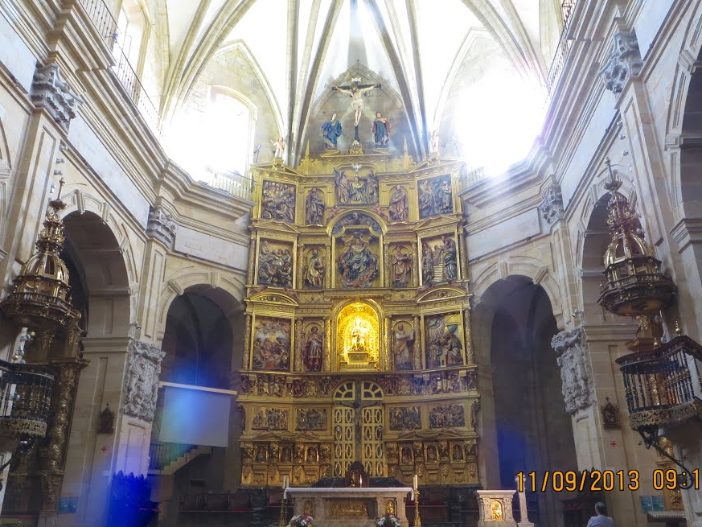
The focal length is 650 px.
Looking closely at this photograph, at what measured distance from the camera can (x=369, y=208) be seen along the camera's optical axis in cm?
1936

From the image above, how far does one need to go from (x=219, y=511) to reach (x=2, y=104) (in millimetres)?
10403

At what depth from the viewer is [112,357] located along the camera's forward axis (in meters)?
14.3

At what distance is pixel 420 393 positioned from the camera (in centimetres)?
1730

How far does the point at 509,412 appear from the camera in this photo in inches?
734

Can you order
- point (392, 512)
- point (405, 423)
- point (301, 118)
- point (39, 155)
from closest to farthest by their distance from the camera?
point (39, 155), point (392, 512), point (405, 423), point (301, 118)

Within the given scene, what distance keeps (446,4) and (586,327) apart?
11131 mm

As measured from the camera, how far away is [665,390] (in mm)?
8062

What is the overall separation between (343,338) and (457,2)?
1037cm

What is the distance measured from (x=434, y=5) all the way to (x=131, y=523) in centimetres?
1612

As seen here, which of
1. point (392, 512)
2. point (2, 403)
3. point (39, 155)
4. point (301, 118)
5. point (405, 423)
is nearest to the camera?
point (2, 403)

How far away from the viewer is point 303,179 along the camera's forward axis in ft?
65.2

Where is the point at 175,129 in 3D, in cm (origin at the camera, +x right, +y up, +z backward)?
(-475, 362, -1757)

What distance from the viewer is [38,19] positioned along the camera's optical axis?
34.6ft

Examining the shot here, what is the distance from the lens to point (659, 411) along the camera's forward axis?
763 cm

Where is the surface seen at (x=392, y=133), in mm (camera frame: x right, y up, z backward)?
(1333, 4207, -21081)

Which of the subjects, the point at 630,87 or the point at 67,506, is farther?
the point at 67,506

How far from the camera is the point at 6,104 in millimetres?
9741

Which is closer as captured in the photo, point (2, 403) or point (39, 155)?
point (2, 403)

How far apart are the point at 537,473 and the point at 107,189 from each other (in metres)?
13.1

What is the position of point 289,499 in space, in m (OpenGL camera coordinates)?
(-1.46, -5.56, -15.30)

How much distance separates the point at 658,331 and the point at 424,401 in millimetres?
9113

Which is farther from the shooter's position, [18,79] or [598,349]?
[598,349]
